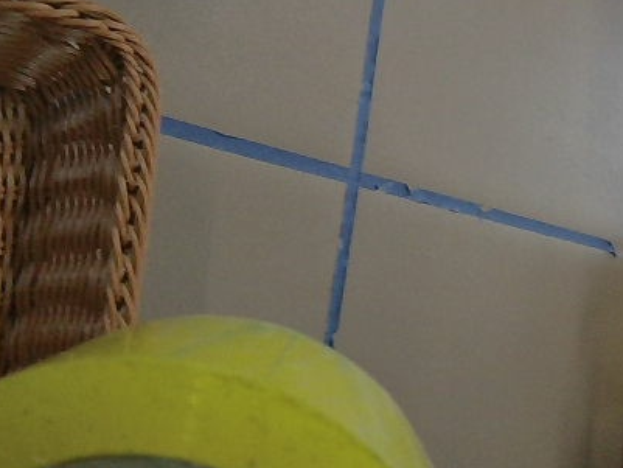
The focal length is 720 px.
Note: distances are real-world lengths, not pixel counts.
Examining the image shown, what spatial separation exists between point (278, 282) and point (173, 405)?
0.330 m

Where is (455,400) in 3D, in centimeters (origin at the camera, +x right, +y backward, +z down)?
(10.7, -53.9, 12.3)

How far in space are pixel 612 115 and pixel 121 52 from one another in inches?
19.45

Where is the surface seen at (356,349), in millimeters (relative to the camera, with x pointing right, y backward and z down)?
(30, -480, 75)

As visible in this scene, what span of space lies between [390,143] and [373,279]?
0.303 ft

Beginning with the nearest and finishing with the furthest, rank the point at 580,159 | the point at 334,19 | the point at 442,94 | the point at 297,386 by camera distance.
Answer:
1. the point at 297,386
2. the point at 334,19
3. the point at 442,94
4. the point at 580,159

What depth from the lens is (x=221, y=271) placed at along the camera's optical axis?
418mm

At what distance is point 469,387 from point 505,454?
73mm

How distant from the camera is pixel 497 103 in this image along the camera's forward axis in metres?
0.551

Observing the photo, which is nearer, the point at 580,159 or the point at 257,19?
the point at 257,19

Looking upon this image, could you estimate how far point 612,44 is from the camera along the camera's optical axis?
0.641m

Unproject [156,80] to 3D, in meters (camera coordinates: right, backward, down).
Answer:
(-0.068, -0.318, -0.067)

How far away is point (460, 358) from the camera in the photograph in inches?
21.23

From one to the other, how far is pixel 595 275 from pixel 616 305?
0.144 ft

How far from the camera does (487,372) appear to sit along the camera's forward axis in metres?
0.558

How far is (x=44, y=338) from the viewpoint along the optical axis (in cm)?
33.1

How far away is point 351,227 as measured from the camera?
47.2cm

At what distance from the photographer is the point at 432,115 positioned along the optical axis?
0.510 meters

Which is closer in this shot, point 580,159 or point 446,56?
point 446,56

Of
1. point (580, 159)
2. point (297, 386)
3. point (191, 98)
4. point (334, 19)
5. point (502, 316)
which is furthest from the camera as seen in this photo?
point (580, 159)

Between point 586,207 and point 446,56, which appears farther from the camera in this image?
point 586,207

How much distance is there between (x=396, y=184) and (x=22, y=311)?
25.3 centimetres

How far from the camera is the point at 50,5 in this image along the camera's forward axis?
29.1 centimetres
